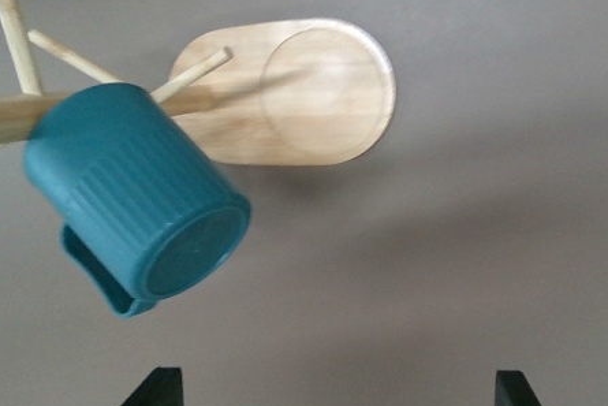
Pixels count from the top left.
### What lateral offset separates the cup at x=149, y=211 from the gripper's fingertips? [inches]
4 in left

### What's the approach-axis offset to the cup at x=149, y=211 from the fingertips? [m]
About 0.10 m

